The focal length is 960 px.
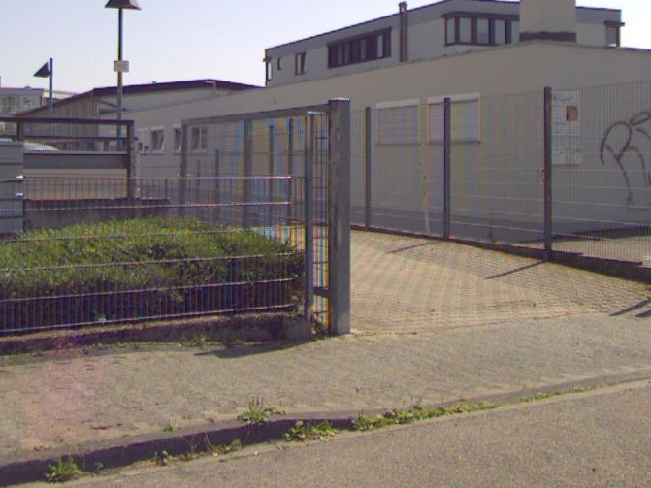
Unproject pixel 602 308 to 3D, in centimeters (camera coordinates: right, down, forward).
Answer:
(263, 57, 969)

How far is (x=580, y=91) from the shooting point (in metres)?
18.5

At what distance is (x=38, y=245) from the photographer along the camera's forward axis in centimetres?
904

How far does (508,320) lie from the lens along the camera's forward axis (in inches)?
348

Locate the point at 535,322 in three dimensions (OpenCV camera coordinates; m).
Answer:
(1.80, 0.64, 8.73)

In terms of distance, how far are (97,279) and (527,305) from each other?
4345mm

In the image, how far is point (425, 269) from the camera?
459 inches

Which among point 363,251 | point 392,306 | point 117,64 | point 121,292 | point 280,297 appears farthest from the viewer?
point 117,64

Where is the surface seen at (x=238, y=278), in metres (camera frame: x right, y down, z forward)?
(-0.76, 0.28, 8.16)

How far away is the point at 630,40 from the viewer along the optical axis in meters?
18.9

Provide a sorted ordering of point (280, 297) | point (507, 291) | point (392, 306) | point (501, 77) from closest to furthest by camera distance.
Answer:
1. point (280, 297)
2. point (392, 306)
3. point (507, 291)
4. point (501, 77)

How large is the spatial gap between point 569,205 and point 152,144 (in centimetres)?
2491

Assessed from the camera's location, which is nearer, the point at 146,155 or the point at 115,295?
the point at 115,295

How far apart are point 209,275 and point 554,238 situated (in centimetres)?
885

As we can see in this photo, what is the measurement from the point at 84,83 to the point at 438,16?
23.4 metres

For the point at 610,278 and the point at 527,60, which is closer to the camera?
the point at 610,278

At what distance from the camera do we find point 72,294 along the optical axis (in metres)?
7.32

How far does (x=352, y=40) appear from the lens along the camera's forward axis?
2820 inches

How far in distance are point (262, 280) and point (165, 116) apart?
102 feet

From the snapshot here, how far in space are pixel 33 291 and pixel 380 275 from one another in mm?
5134

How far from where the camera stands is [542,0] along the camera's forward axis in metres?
18.2

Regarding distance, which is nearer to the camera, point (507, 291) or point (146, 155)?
point (507, 291)

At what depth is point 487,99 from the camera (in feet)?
62.8
